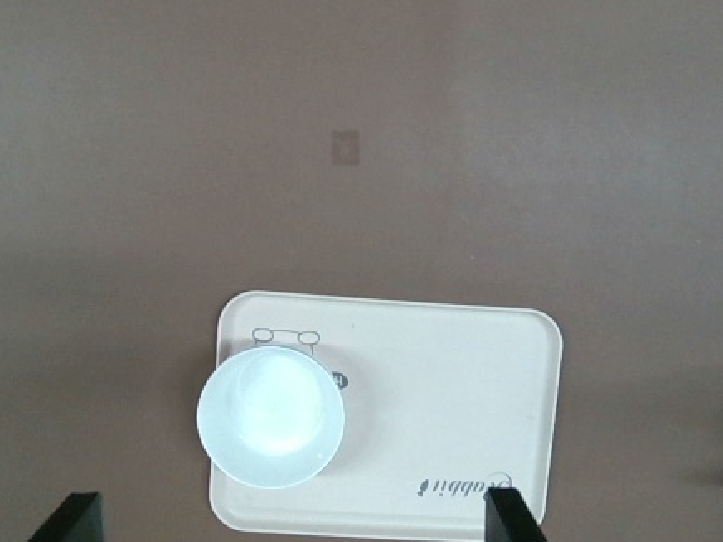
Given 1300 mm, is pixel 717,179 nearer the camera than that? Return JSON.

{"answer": true}

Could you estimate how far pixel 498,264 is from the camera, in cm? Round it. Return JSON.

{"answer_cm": 58}

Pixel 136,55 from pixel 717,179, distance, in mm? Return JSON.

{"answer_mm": 523}

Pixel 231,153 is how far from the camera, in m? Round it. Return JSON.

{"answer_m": 0.55}

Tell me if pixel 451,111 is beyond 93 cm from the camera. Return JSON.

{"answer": false}

